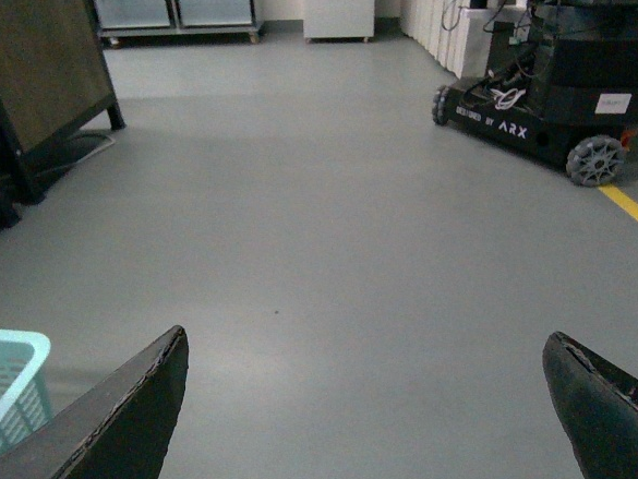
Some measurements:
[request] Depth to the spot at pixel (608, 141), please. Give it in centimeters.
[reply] Roughly 122.4 cm from the viewpoint.
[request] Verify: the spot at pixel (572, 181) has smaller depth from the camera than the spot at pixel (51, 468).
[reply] no
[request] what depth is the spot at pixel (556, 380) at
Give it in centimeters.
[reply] Depth: 9.3 cm.
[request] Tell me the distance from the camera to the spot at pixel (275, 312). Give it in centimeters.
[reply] The camera is 90.6 cm from the spot at pixel (275, 312).
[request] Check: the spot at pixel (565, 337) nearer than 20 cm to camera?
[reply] yes
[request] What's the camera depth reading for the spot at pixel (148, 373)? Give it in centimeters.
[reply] About 8.1 cm.
